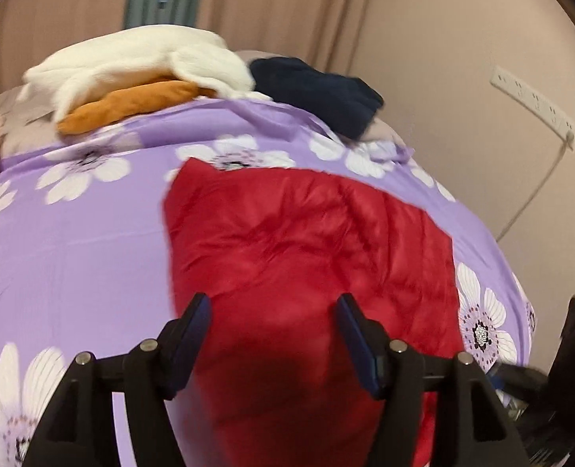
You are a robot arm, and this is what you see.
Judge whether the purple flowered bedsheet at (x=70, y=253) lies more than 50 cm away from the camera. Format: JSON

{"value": false}

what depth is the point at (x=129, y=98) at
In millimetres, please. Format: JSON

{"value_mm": 326}

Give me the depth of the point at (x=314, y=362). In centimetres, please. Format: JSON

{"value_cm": 10.4}

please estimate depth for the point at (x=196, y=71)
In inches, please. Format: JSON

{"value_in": 15.4}

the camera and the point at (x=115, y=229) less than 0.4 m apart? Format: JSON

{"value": true}

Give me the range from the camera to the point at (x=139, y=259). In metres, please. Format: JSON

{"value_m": 0.233}

